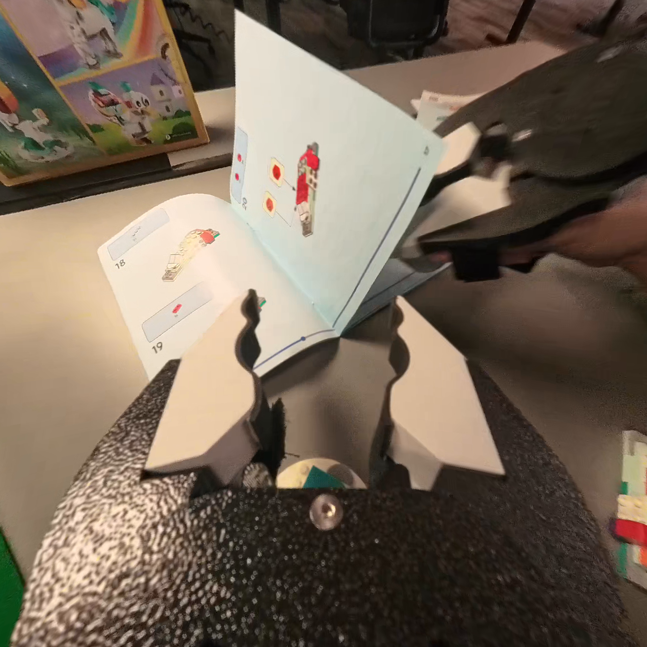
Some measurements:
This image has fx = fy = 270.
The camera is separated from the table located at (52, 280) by 21.0 cm.
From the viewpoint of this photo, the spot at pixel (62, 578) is 4.5 cm away.
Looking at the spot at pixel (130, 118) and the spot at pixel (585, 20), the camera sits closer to the spot at pixel (130, 118).
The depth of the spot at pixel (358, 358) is 18.9 cm.
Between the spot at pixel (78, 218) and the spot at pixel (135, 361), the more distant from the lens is the spot at pixel (78, 218).
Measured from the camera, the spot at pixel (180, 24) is 208.7 cm away.
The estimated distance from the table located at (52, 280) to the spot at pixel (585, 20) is 526.9 cm.
